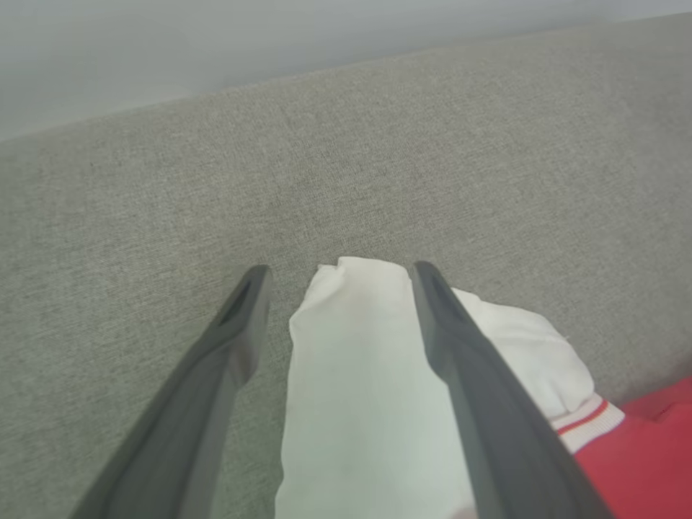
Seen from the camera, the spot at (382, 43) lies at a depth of 38 cm.
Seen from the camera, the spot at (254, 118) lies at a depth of 21 cm.
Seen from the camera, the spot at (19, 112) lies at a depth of 31 cm.
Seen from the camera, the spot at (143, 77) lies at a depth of 32 cm.
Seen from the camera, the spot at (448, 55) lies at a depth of 25 cm.
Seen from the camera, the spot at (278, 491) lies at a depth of 14 cm.
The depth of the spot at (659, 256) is 21 cm.
